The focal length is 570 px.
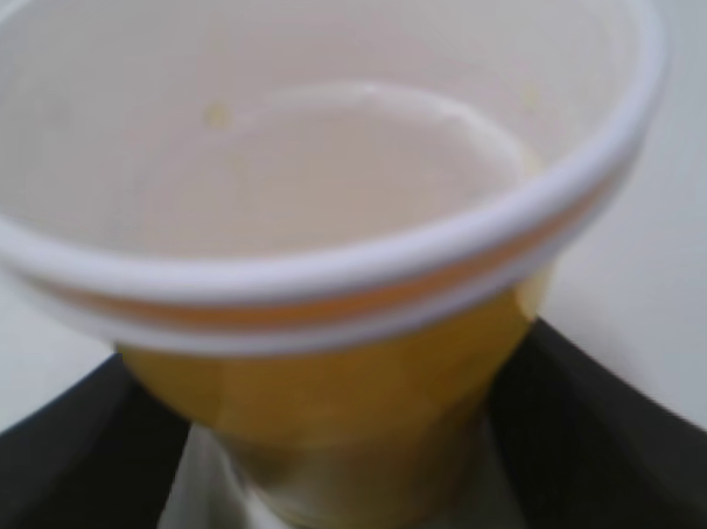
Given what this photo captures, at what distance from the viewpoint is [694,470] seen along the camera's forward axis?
0.068m

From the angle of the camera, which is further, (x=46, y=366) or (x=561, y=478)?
(x=46, y=366)

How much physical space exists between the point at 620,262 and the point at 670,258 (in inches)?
0.45

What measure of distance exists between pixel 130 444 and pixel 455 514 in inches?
2.34

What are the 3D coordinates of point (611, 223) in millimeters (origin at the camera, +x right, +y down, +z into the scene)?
(64, -10, 143)

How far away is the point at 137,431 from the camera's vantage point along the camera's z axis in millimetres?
90

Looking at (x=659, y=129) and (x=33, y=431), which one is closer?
(x=33, y=431)

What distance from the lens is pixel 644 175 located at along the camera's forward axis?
0.153 meters

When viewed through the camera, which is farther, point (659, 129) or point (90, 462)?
point (659, 129)

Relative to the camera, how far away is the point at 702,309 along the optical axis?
0.127m

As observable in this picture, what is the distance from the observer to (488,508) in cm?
10.9

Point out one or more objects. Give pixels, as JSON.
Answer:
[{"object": "cup", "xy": [324, 190]}]

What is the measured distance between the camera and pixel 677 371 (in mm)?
119

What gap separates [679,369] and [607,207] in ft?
0.149

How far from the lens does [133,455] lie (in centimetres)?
8.9

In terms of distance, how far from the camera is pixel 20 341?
0.446 feet

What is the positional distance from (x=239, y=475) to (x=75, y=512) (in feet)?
0.164

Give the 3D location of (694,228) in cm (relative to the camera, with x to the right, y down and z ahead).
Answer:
(8.3, -0.9, 14.0)
